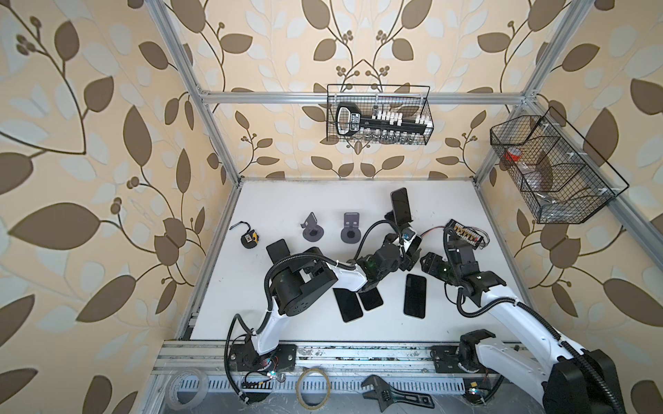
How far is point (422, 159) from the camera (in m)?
1.179
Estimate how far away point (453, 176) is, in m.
1.253
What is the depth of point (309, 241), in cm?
101.6
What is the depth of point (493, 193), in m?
1.174
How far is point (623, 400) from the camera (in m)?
0.401
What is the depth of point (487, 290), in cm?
56.9
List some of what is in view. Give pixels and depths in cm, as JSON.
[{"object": "red capped item in basket", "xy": [516, 154], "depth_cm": 89.4}, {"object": "yellow black tape measure", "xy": [252, 238], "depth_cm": 98.8}, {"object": "black square phone stand", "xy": [278, 250], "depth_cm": 88.1}, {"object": "black circuit board with wires", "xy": [476, 235], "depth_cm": 101.2}]
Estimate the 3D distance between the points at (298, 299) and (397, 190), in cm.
59.7
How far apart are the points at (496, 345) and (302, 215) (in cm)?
70.8
